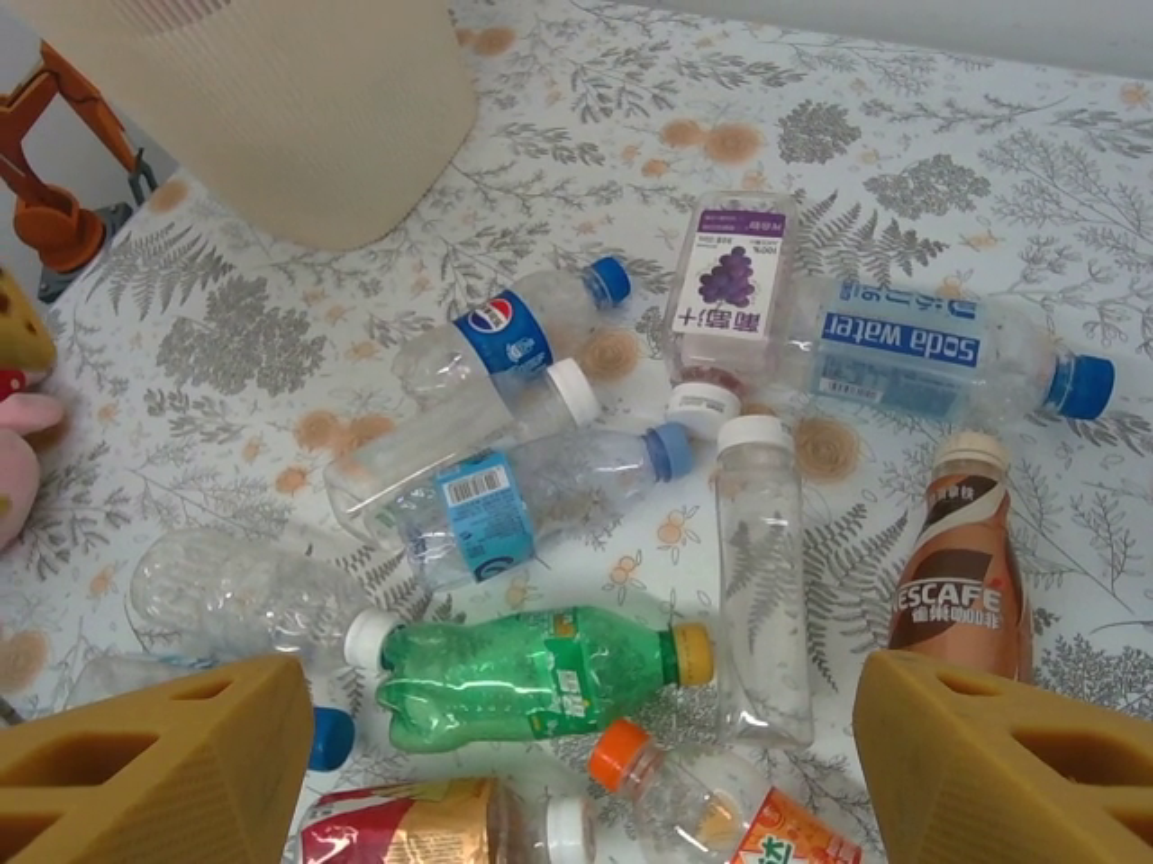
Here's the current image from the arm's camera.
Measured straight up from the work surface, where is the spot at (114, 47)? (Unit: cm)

19 centimeters

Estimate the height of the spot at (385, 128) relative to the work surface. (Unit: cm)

7 centimeters

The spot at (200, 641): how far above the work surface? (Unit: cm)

4 centimeters

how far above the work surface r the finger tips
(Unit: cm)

29 centimeters

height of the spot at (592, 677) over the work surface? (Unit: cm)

5 centimeters

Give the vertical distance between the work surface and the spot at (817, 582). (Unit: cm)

0 centimeters

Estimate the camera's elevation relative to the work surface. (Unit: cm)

39 centimeters

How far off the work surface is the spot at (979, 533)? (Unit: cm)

4 centimeters

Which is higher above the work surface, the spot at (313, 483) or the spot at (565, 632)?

the spot at (565, 632)

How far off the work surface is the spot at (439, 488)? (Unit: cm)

8 centimeters

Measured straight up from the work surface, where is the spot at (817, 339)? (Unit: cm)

6 centimeters

